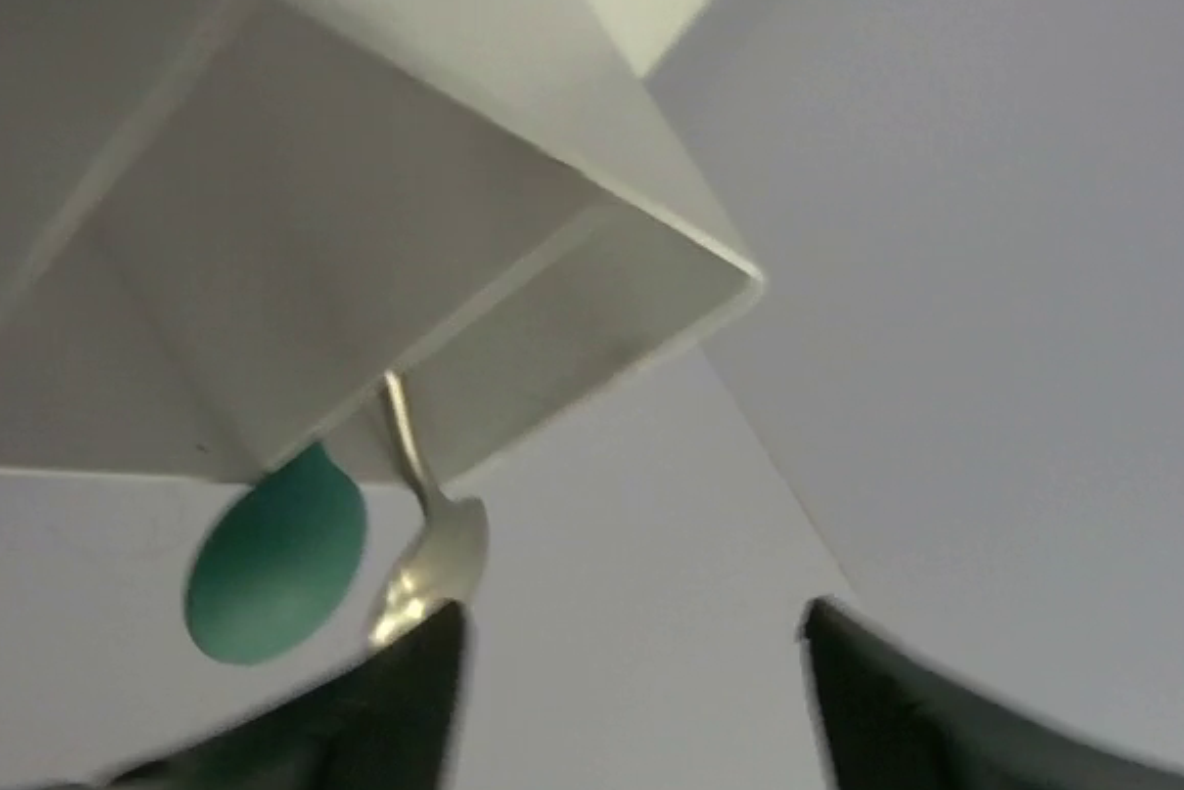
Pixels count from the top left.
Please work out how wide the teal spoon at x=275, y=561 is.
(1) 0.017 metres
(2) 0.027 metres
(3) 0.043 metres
3
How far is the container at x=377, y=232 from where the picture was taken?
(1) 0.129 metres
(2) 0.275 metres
1
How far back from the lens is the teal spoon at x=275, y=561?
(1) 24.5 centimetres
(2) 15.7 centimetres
2
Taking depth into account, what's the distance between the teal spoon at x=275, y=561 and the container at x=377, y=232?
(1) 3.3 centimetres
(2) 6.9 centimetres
2
